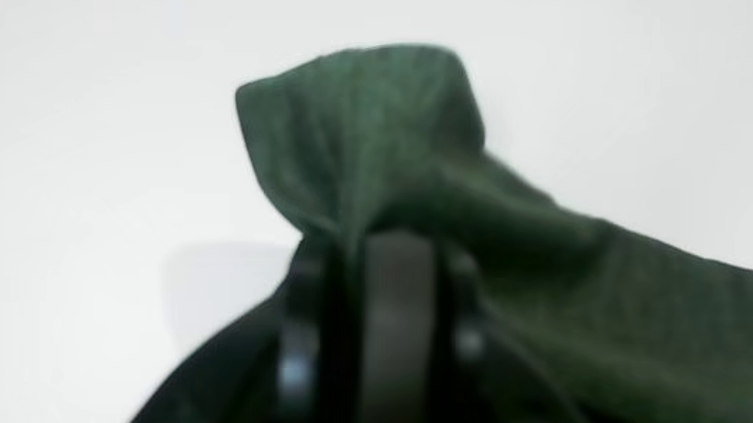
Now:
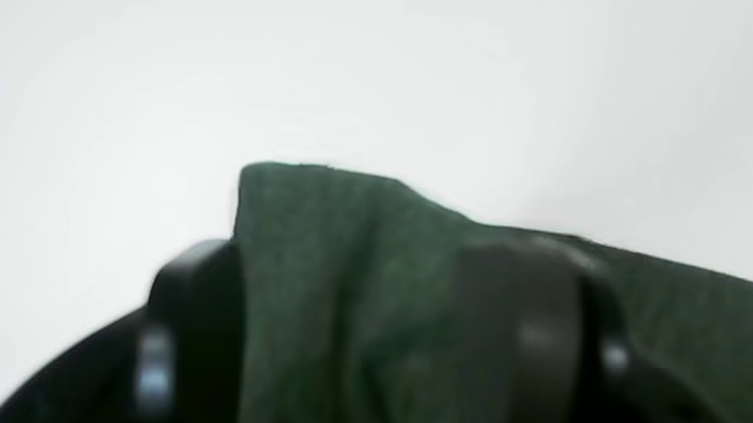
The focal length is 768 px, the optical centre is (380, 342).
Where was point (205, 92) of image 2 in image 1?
[69, 283]
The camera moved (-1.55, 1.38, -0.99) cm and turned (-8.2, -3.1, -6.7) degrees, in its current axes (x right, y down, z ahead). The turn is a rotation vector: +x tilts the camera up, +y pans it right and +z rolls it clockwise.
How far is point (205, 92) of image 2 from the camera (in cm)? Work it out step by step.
Same point in image 1: (69, 283)
Lens distortion: small
Corrected for the turn = (69, 283) rotated by (8.2, 3.1, 6.7) degrees = (125, 139)
Parallax in x = 125 - 205 = -80 px
Pixels from centre = 125 - 380 = -255 px
Depth = (focal length · move right - pixels from centre · move ahead) / parallax = (768 · (-1.55) - (-255) · (-0.99)) / (-80) = (-1190.4 - 252.45) / (-80) = -1442.85 / (-80) = 18.0 cm
